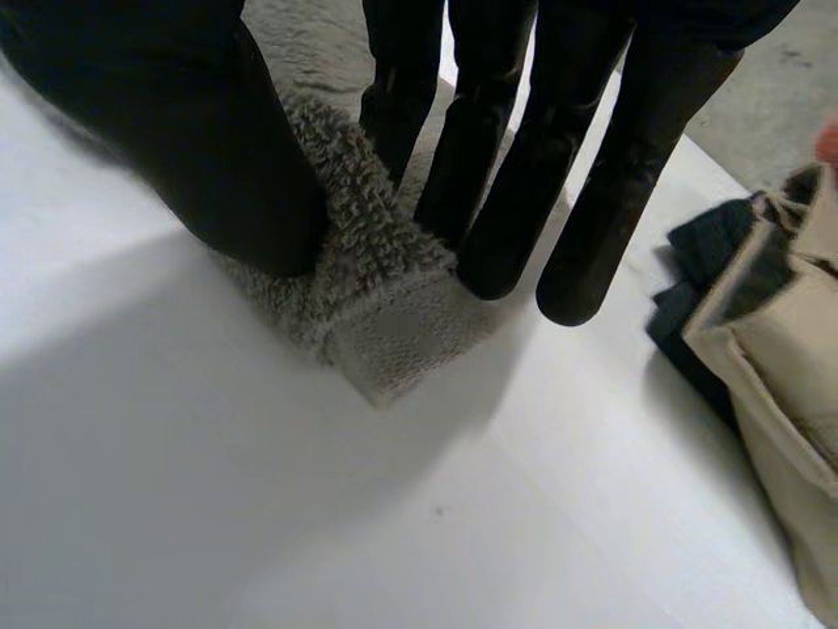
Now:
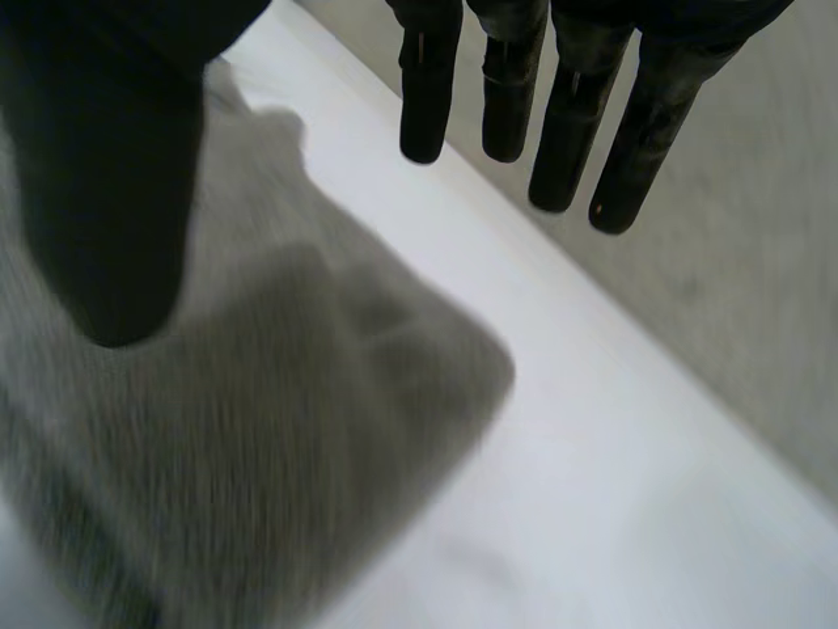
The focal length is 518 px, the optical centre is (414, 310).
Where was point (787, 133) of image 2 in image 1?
out of view
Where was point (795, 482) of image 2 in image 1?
[708, 157]
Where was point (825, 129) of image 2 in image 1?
out of view
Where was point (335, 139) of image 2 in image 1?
out of view
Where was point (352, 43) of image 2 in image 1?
out of view
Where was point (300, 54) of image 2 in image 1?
out of view
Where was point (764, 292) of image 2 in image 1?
out of view
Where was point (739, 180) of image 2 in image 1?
out of view
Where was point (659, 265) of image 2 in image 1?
out of view
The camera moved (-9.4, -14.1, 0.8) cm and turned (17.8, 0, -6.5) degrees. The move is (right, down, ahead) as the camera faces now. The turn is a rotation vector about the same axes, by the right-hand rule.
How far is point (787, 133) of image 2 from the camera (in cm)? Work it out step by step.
In image 1: out of view, so can't triangulate
Estimated depth ≈ 53.6 cm
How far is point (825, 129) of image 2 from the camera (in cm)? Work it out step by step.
In image 1: out of view, so can't triangulate
Estimated depth ≈ 51.9 cm
